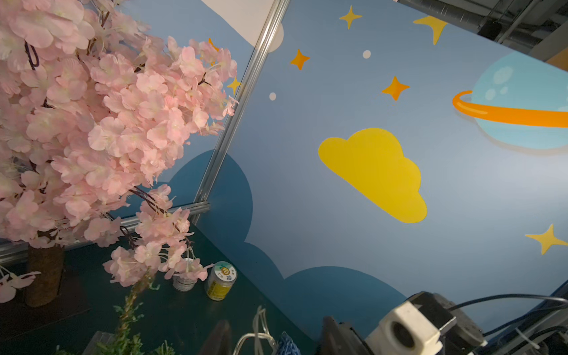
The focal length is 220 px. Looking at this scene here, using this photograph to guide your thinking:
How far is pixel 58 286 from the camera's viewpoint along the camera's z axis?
46.2 centimetres

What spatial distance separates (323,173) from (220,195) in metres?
0.434

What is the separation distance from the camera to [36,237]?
13.44 inches

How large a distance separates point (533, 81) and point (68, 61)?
0.876 m

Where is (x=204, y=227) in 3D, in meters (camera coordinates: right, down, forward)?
(-0.350, 0.208, 0.958)

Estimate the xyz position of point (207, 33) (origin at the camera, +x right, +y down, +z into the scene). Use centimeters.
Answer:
(-19.8, -34.4, 59.5)

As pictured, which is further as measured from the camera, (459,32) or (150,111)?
(459,32)

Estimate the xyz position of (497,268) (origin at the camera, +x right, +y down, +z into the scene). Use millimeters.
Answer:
(550, 221, 584)

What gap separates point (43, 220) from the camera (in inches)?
11.62

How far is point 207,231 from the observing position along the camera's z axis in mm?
953

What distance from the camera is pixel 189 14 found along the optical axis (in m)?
0.534

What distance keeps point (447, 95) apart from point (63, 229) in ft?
2.872

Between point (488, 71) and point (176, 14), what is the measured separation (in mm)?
739

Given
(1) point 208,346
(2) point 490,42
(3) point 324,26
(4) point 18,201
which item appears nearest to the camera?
(1) point 208,346

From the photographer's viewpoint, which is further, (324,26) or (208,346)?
(324,26)

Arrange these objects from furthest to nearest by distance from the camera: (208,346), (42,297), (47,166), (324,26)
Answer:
1. (324,26)
2. (42,297)
3. (47,166)
4. (208,346)

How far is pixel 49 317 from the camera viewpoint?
1.435 feet

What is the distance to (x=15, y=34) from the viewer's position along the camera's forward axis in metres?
0.187

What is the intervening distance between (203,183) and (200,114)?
622mm

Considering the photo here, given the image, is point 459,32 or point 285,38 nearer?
point 459,32

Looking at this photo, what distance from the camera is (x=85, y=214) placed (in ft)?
1.063

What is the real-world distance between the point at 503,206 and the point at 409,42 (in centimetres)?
45.8

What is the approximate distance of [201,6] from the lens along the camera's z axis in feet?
1.799
